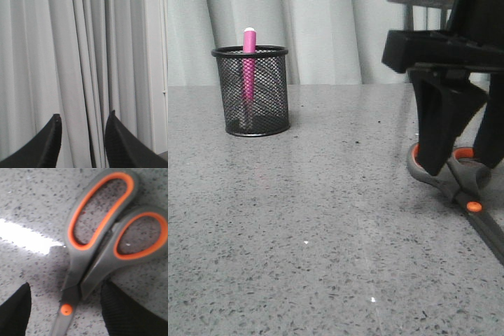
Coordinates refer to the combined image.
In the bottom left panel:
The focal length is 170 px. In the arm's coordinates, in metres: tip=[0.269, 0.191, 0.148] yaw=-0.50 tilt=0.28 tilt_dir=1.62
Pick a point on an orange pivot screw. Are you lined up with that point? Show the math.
Orange pivot screw: at (66, 309)
Spot straight below the gripper: (73, 281)
Error right in the image ≈ -0.006 m
Error up in the image ≈ -0.024 m
Image right, in the arm's axes = (cos(yaw), sin(yaw)) = (cos(-0.50), sin(-0.50)) = (0.878, -0.479)
Image up, in the arm's axes = (-sin(yaw), cos(yaw)) = (0.479, 0.878)
Move = error right * image right + error up * image up = -0.006 * (0.878, -0.479) + (-0.024) * (0.479, 0.878) = (-0.017, -0.018) m
Target = tip + move = (0.269, 0.191) + (-0.017, -0.018) = (0.252, 0.173) m
Distance to move = sqrt((-0.017)^2 + (-0.018)^2) = 0.025 m
Lined up (within 0.02 m)? 0.025 >= 0.02, so no
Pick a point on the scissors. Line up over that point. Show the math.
Scissors: at (94, 244)
Spot straight below the gripper: (73, 281)
Error right in the image ≈ 0.018 m
Error up in the image ≈ 0.032 m
Image right, in the arm's axes = (cos(yaw), sin(yaw)) = (cos(-0.50), sin(-0.50)) = (0.878, -0.479)
Image up, in the arm's axes = (-sin(yaw), cos(yaw)) = (0.479, 0.878)
Move = error right * image right + error up * image up = 0.018 * (0.878, -0.479) + 0.032 * (0.479, 0.878) = (0.031, 0.019) m
Target = tip + move = (0.269, 0.191) + (0.031, 0.019) = (0.300, 0.210) m
Distance to move = sqrt(0.031^2 + 0.019^2) = 0.036 m
Lined up before the move (within 0.02 m)? 0.036 >= 0.02, so no
